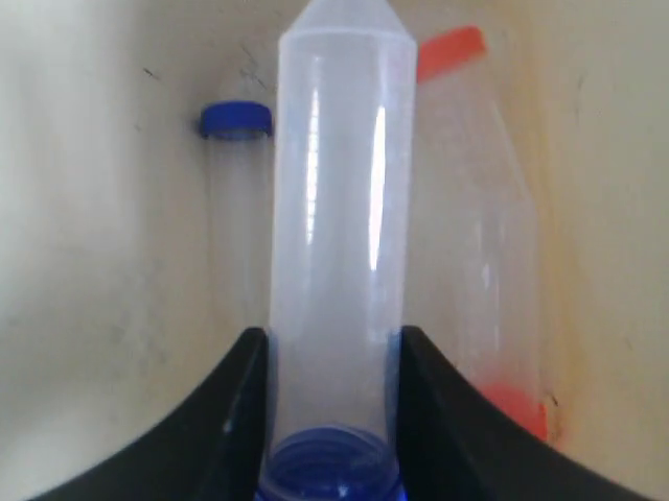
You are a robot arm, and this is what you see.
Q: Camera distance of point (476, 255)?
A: 24.3 centimeters.
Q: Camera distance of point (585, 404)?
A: 22.9 centimeters.
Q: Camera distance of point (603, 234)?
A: 23.9 centimeters.
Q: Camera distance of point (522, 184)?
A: 24.5 centimeters.
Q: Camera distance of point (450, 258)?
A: 24.4 centimeters.
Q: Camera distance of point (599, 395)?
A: 22.9 centimeters.
